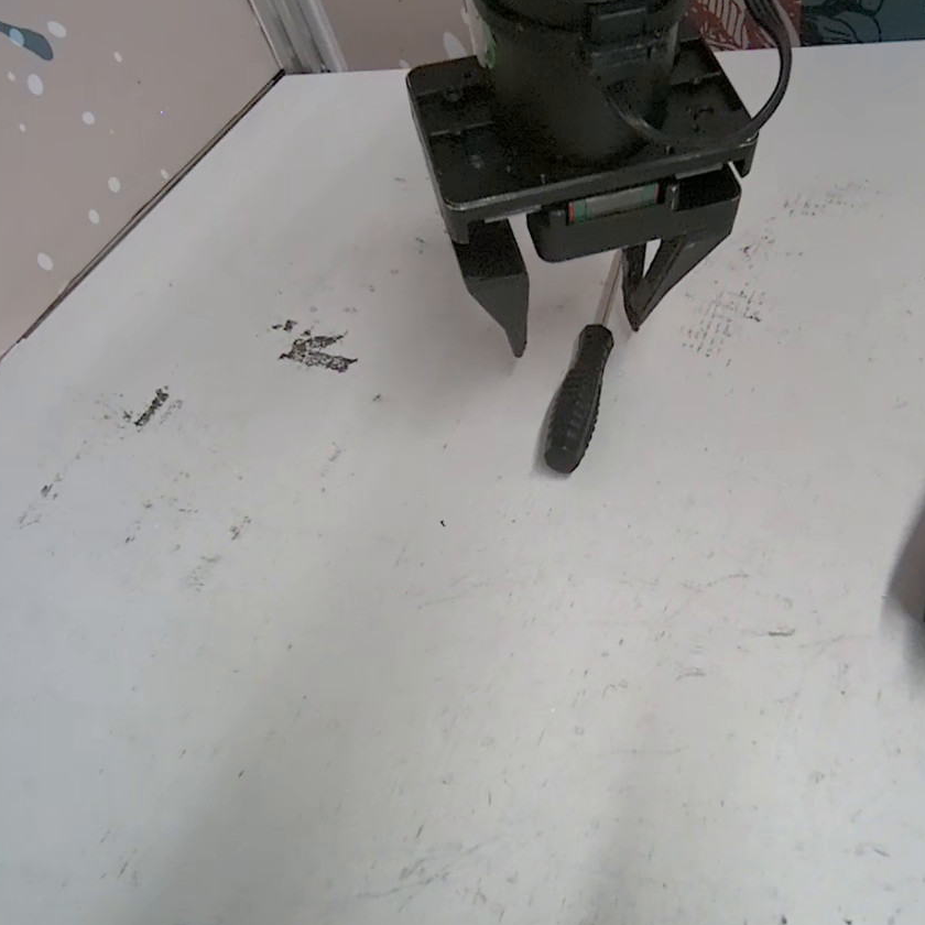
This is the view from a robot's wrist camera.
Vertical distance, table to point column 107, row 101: 4.7 cm
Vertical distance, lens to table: 22.5 cm
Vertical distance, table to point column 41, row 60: 8.5 cm
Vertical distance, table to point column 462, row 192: 11.2 cm
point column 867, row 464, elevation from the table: 0.0 cm
